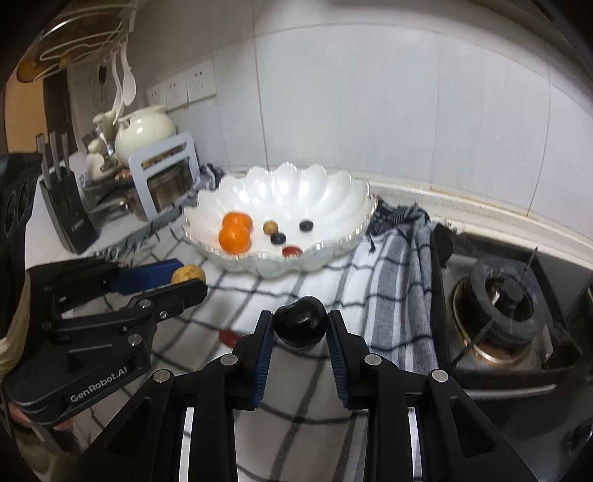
Operator: Between the cream ceramic teapot at (145, 128) and the dark plum at (301, 324), which is further from where the shot was taken?
Robot: The cream ceramic teapot is further away.
Operator: Which is the more distant of the surface at (129, 362) and the surface at (433, 133)?
Robot: I'd go with the surface at (433, 133).
Operator: The surface at (282, 78) is how far from the camera? A rough figure will do.
Robot: It's roughly 33 cm from the lens.
Operator: What is the true 3D distance from the surface at (129, 362) to the dark plum at (301, 324)? A rough figure will do.
Robot: About 8 cm apart.
Operator: Is it the case that the surface at (231, 165) lies farther from the camera than the surface at (246, 76)?
Robot: yes
Operator: camera-to-surface at (137, 108) minus camera-to-surface at (293, 306)? A rough figure will do.
Robot: Roughly 34 cm.
Operator: I want to know how far the surface at (137, 108) is from the surface at (246, 76). A rough figure will do.
Robot: Close to 41 cm.
